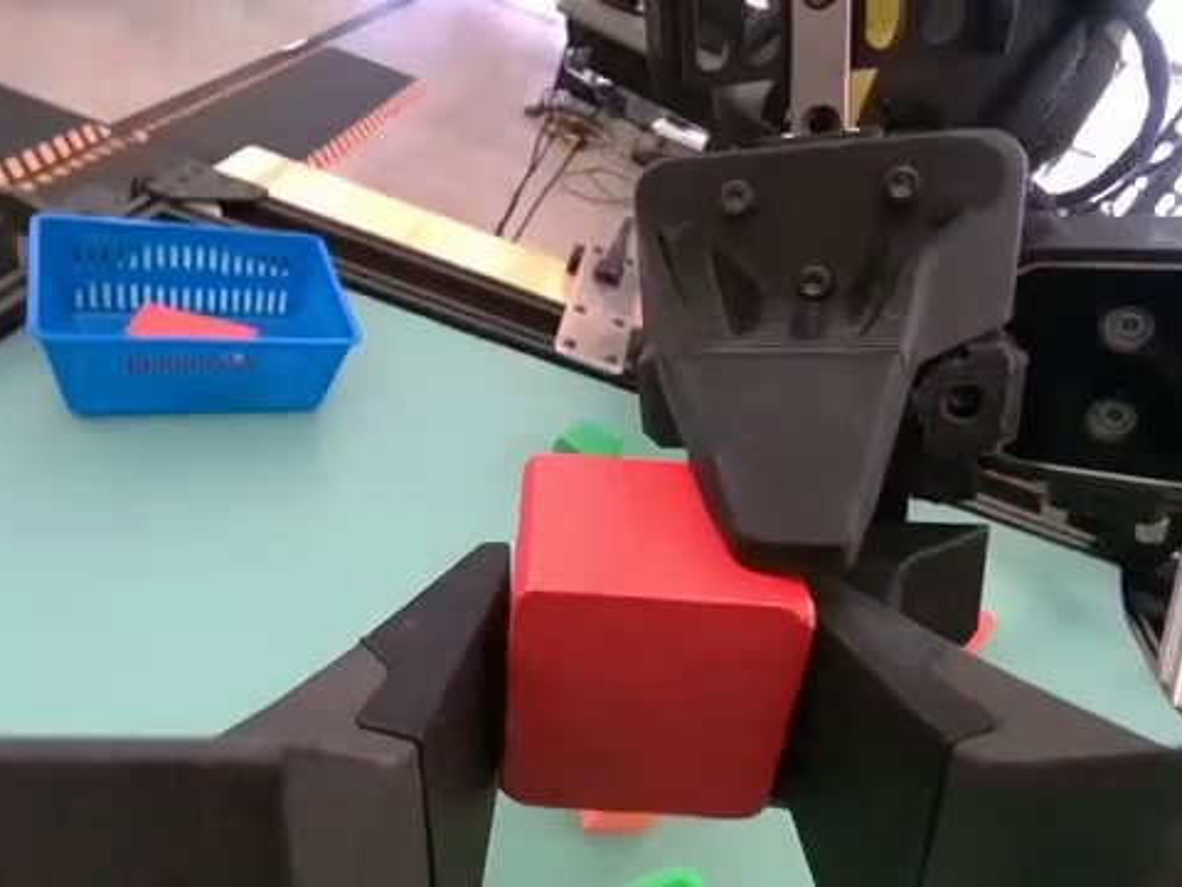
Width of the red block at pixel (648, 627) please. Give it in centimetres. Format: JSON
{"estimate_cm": 3.1}
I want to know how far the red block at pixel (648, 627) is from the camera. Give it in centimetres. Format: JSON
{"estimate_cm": 8.1}
